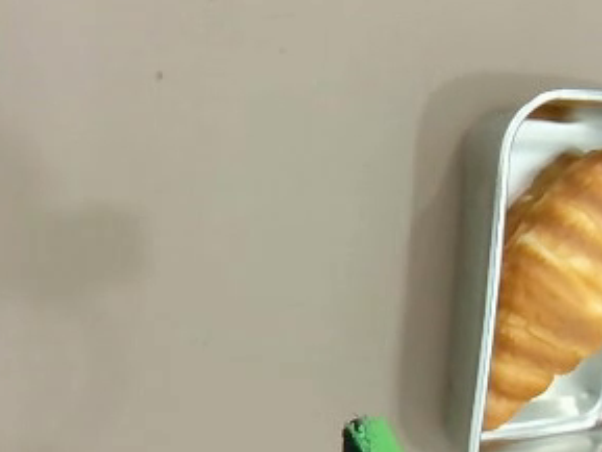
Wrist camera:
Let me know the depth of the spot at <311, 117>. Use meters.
0.332 m
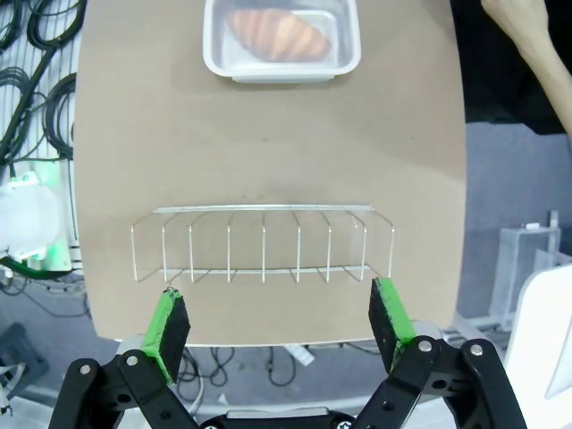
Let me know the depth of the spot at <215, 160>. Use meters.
0.433 m
